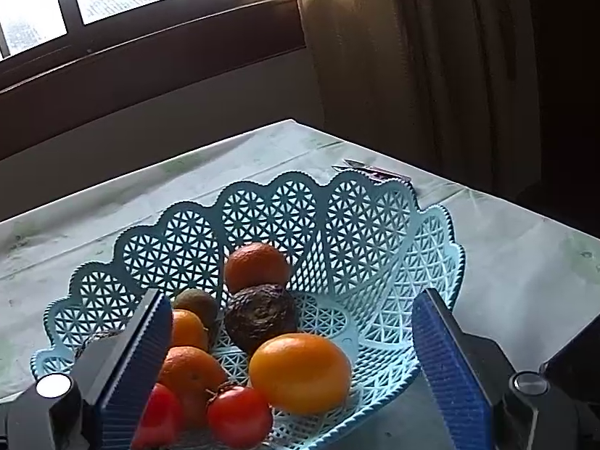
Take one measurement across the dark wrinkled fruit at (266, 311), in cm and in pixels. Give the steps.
Physical size ≈ 3.9 cm
Edge pixels: (227, 333), (292, 297)
Size in the image = √((292 − 227)² + (333 − 297)²) = 74 px
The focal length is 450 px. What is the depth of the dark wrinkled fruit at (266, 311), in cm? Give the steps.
Depth = focal length × physical size / size in the image = 450 × 3.9 / 74 = 23.7 cm
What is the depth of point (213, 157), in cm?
54.8
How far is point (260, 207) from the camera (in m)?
0.303
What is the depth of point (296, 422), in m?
0.176
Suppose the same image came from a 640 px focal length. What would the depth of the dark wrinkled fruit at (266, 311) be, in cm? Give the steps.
Depth = focal length × physical size / size in the image = 640 × 3.9 / 74 = 33.7 cm
